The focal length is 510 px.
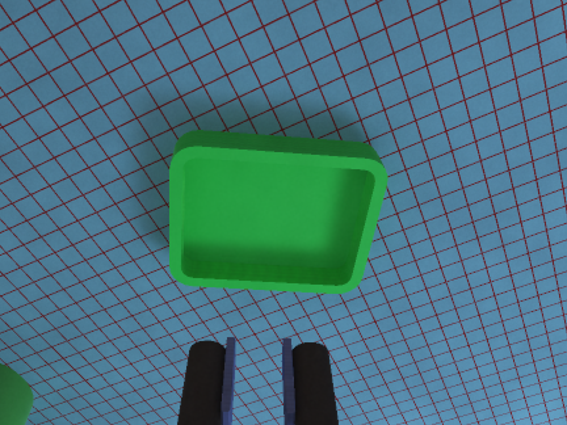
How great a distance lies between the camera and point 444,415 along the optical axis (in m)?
0.341

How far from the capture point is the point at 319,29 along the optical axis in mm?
201

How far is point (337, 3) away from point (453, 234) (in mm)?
129

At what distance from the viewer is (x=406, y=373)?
1.038 ft

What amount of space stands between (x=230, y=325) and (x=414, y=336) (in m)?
0.106

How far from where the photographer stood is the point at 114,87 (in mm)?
207

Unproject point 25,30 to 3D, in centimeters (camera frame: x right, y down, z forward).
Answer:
(-10.0, -7.1, 19.2)

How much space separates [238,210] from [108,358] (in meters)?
0.130

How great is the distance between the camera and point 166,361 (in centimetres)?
29.7

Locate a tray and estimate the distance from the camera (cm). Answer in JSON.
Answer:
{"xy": [272, 211], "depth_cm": 24.2}

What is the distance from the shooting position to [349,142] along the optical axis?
22.7 cm

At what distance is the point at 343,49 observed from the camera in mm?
206

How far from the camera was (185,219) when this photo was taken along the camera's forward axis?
0.241 meters

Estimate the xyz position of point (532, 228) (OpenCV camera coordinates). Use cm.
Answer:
(12.4, 0.8, 26.2)
